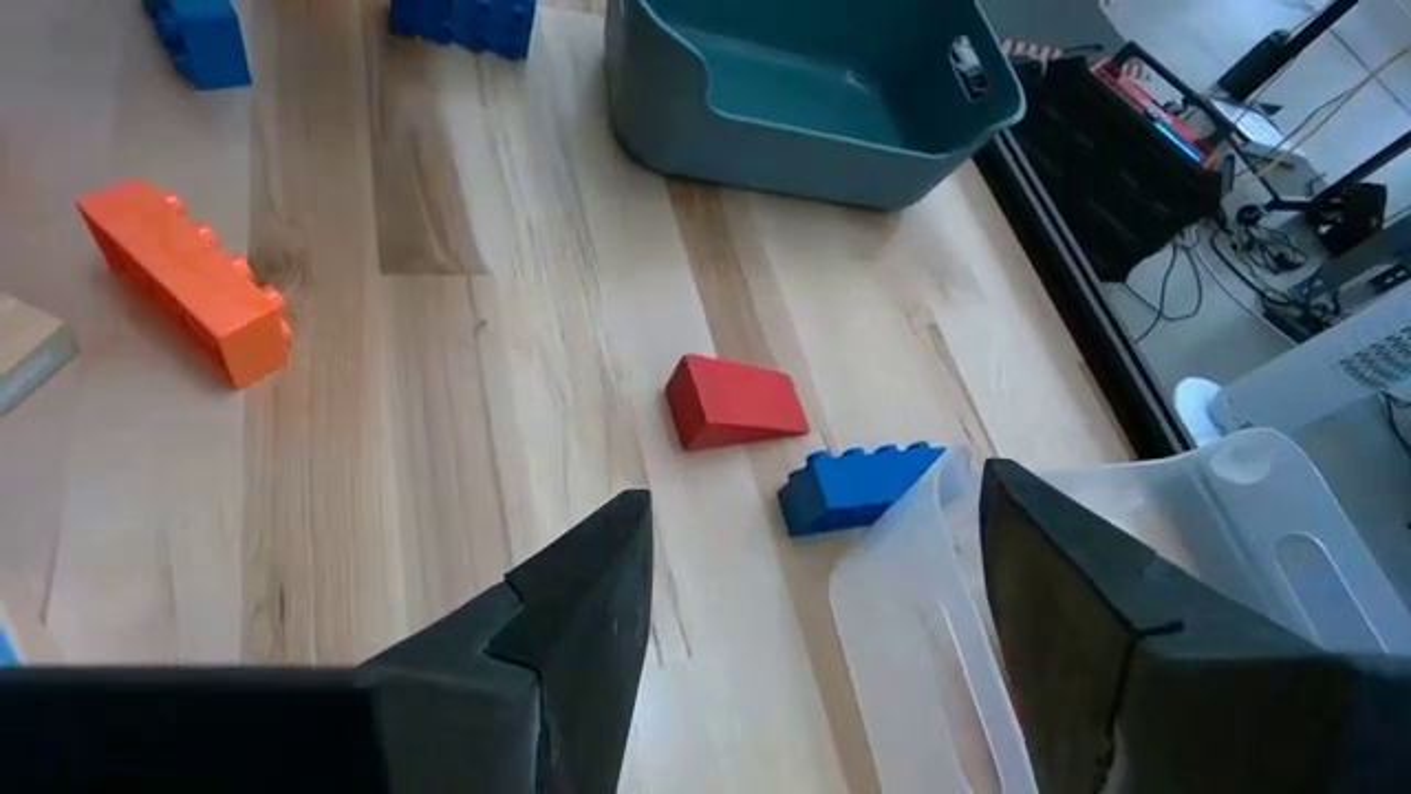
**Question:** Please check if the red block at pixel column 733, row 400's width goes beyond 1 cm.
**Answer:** Yes.

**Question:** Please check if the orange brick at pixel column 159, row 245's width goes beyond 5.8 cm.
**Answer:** No.

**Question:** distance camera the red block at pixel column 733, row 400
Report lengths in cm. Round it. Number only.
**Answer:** 28

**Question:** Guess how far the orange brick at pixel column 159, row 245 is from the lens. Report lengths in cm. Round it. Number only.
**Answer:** 22

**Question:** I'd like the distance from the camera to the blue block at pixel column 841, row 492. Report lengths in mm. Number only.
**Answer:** 261

